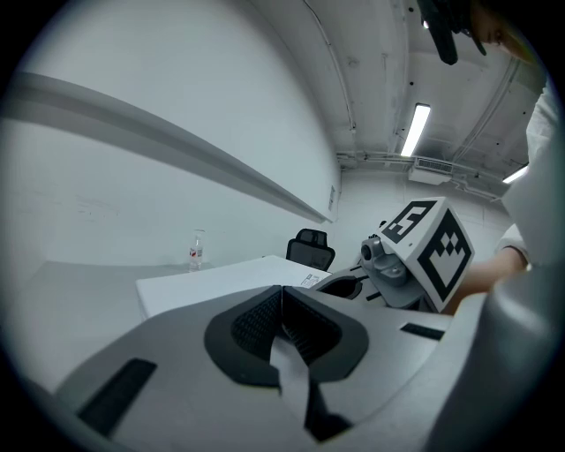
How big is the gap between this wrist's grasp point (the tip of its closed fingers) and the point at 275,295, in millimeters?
19

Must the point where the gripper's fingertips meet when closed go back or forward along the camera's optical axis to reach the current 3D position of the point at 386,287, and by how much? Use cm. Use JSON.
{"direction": "back", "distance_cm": 2.3}

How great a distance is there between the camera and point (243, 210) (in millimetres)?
1089

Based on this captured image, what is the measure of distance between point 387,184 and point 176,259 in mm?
4158

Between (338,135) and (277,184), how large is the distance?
2.103m

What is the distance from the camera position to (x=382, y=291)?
86 millimetres

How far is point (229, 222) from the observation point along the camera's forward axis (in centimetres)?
99.7

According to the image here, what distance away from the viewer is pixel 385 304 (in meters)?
0.075

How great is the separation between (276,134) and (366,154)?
2.477 metres

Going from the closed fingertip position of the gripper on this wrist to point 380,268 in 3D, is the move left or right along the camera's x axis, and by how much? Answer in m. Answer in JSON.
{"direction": "right", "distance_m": 0.082}

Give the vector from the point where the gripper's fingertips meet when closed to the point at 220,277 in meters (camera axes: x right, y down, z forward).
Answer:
(-0.133, 0.057, 0.137)

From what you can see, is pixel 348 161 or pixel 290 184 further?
pixel 348 161

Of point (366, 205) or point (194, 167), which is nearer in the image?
point (194, 167)

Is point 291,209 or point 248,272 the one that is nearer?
point 248,272

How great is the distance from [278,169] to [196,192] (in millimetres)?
713

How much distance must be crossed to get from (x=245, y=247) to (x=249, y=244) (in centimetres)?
4.7

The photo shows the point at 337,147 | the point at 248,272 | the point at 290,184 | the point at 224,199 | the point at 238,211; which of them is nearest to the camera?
the point at 248,272

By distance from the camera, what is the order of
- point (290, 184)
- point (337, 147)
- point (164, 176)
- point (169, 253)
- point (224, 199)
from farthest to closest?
point (337, 147)
point (290, 184)
point (224, 199)
point (169, 253)
point (164, 176)

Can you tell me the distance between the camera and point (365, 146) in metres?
2.442

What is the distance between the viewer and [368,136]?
2122 millimetres

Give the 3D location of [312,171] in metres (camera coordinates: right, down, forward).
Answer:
(0.426, -0.724, 1.760)

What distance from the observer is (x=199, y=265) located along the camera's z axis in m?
0.685

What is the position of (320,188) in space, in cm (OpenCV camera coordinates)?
(63.7, -58.1, 211.4)

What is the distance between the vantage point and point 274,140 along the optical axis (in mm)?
1043

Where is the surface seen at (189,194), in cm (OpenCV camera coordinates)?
(-56.1, -17.6, 70.8)

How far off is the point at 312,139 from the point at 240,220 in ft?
4.922

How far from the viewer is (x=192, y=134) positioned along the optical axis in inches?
20.79
